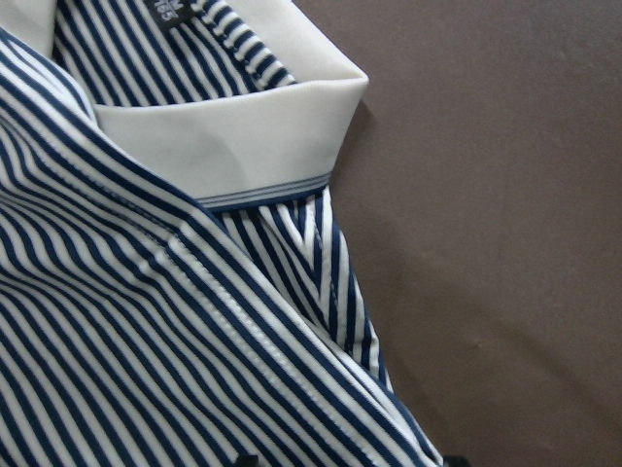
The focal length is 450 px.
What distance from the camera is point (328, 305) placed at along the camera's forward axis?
0.153m

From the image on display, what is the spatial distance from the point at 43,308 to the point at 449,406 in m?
0.148

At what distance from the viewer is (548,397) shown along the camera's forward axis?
0.494ft

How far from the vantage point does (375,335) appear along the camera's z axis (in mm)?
154

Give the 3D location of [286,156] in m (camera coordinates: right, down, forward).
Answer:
(-0.009, -0.027, 0.158)

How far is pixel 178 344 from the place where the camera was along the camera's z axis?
0.153 metres

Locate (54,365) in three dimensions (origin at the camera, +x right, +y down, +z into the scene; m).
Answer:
(-0.092, 0.048, 0.160)

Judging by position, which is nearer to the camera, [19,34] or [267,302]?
[267,302]

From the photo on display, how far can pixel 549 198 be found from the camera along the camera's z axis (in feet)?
0.519

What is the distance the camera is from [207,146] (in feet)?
0.530

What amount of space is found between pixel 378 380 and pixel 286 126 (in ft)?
0.300

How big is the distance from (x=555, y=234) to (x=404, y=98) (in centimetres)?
7.2

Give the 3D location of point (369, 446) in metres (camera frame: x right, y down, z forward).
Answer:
(0.018, 0.066, 0.138)

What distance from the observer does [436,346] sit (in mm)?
155

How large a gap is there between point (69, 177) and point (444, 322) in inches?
5.30

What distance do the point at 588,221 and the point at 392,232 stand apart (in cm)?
6.8

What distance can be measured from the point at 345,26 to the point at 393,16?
0.060 ft

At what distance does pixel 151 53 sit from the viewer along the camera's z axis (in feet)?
0.564

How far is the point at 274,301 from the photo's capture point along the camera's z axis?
14.8 cm

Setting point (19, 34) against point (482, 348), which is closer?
point (482, 348)

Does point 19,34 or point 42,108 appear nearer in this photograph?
point 42,108
